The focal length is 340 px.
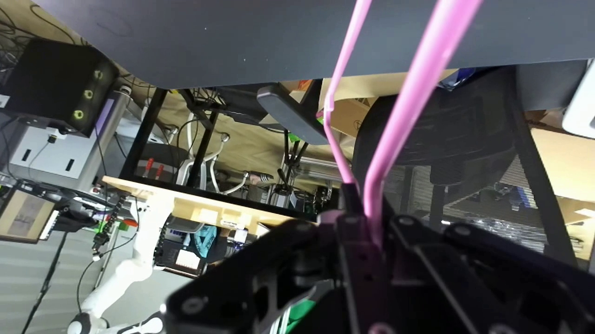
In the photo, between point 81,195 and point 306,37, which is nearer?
point 306,37

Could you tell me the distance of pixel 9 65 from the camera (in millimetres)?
2190

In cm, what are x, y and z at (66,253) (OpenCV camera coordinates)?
(-256.4, 93.9, 376.1)

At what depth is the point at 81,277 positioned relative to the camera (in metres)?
4.049

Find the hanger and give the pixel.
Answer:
(413,95)

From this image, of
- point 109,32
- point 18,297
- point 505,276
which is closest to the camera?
point 505,276

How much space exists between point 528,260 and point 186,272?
4354mm

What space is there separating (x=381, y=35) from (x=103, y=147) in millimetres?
2339

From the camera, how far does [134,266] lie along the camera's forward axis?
5.545ft

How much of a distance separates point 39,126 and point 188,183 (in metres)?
0.950

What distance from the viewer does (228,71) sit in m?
0.514

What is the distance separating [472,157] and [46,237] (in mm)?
3379

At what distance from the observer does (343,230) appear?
12.1 centimetres

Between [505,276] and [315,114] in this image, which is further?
[315,114]

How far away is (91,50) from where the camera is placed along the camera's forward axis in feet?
6.761

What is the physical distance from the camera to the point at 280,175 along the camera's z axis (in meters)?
1.876

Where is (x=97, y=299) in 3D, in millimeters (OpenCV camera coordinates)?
(-985, 639, 1667)

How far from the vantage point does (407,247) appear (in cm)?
11.0
